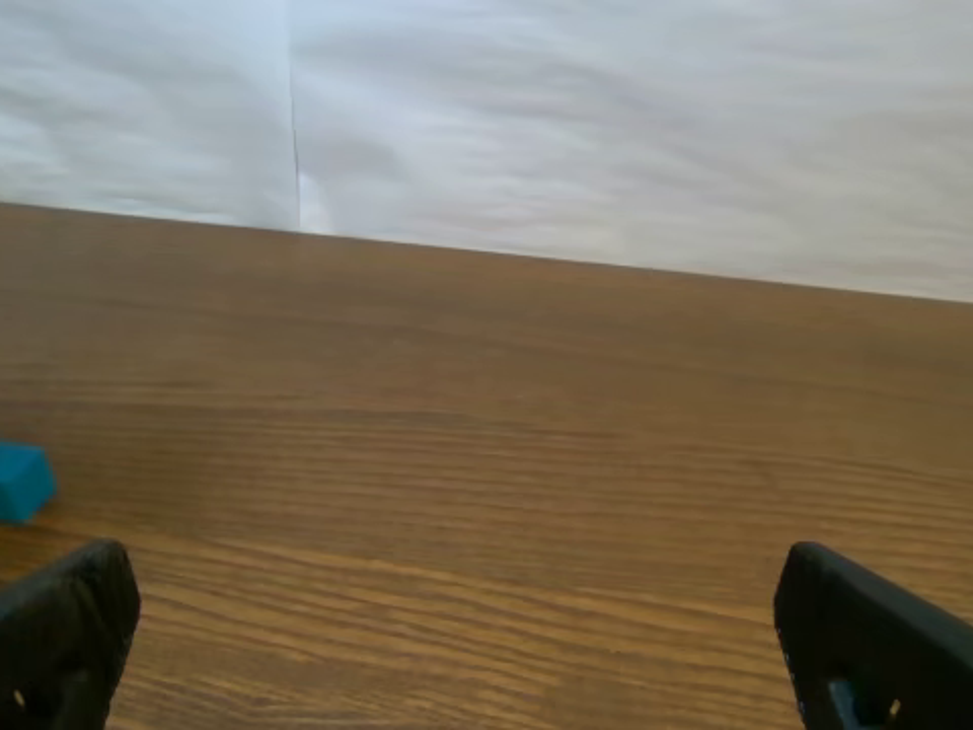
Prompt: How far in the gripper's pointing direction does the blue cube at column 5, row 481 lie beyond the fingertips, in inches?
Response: Looks like 6.8 inches.

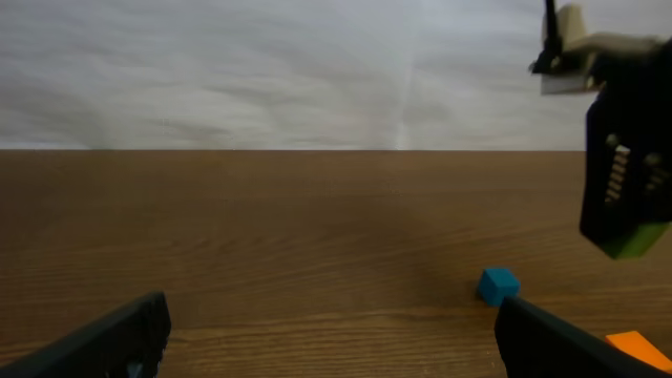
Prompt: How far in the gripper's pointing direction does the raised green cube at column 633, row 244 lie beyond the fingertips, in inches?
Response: Looks like 4.2 inches.

